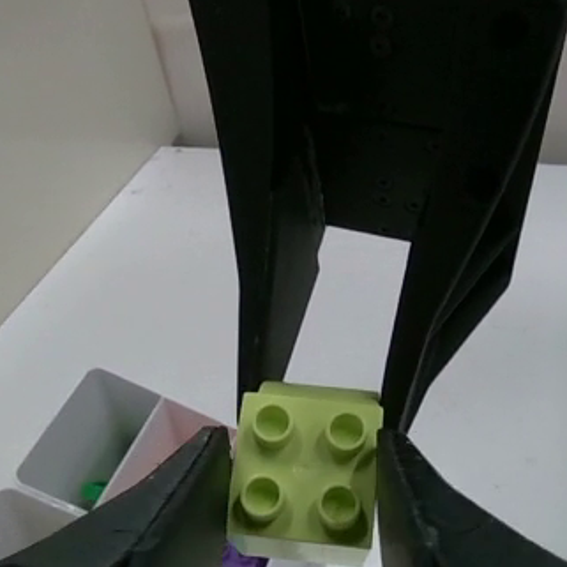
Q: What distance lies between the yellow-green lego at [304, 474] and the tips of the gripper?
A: 7 millimeters.
